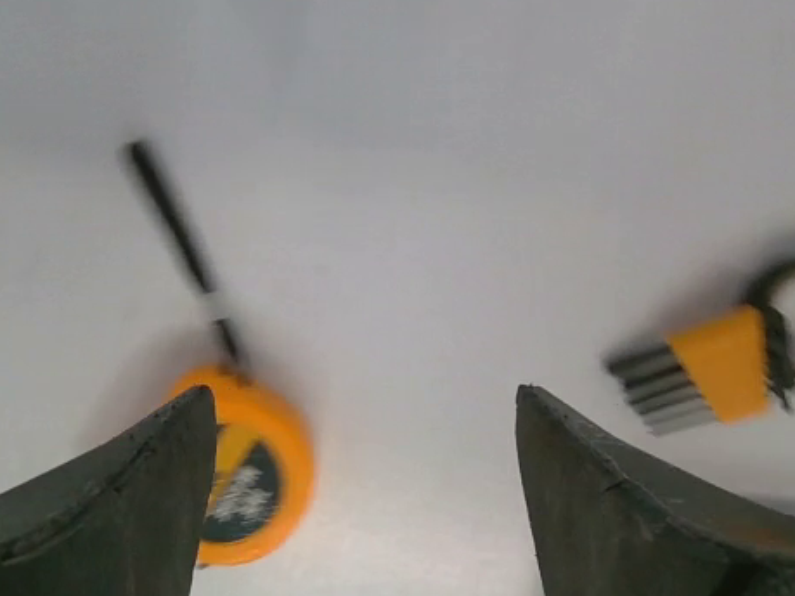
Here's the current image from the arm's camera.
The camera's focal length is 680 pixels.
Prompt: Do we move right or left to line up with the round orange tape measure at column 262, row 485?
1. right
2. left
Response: 2.

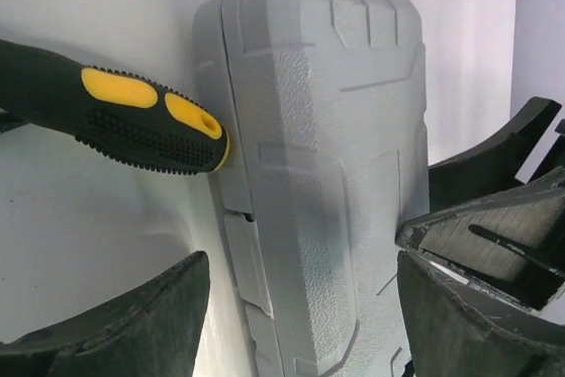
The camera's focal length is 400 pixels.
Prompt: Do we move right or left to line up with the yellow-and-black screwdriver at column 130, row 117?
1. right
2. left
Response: 2.

